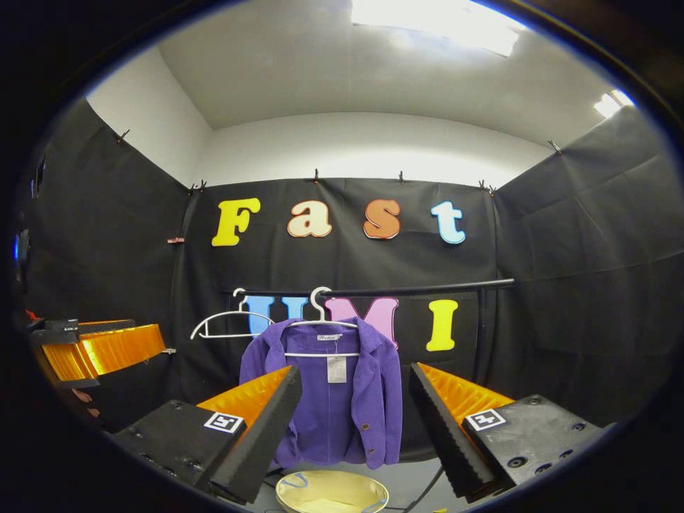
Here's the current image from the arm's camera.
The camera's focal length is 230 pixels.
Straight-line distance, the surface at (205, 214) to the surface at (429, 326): 1.42 m.
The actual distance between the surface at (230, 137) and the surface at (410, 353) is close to 2.58 m.
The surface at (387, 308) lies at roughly 1.02 m from the camera.
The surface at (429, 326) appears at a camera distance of 0.99 m.
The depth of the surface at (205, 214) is 1.17 m.
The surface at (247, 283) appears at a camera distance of 1.07 m.
